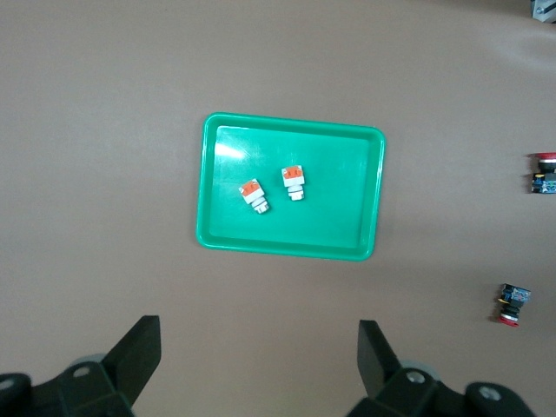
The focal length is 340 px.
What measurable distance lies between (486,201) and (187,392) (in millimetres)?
721

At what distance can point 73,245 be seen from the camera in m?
0.654

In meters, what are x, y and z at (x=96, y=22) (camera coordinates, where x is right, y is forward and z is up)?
(-0.339, 0.615, 0.350)

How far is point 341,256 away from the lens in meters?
0.649

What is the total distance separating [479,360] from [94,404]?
813 millimetres

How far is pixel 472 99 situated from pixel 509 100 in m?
0.074

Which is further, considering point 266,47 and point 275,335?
point 275,335

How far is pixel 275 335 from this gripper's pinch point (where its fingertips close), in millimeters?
552

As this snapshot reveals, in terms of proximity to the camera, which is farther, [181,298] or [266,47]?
[181,298]

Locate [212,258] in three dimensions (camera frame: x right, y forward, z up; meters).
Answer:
(-0.135, 0.664, -0.091)

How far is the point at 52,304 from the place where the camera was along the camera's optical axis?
2.180ft

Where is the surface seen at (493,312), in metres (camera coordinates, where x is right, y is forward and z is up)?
(0.441, 0.690, -0.207)

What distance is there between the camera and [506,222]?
2.205 ft

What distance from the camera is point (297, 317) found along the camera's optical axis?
0.680 meters

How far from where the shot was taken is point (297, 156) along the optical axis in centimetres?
64.7

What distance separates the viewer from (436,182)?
26.00 inches

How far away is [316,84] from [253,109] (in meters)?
0.129

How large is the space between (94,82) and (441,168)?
0.684 metres

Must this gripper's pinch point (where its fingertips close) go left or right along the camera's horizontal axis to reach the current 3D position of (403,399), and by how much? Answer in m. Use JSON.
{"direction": "right", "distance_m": 0.045}

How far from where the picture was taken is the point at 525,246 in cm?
67.8

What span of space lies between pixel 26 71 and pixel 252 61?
1.376ft

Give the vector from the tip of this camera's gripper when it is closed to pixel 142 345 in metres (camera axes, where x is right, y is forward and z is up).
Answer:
(-0.044, -0.033, 0.010)

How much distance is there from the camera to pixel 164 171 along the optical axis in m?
0.645

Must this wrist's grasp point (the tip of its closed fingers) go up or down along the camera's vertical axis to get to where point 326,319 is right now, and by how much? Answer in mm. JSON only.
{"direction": "down", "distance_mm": 155}
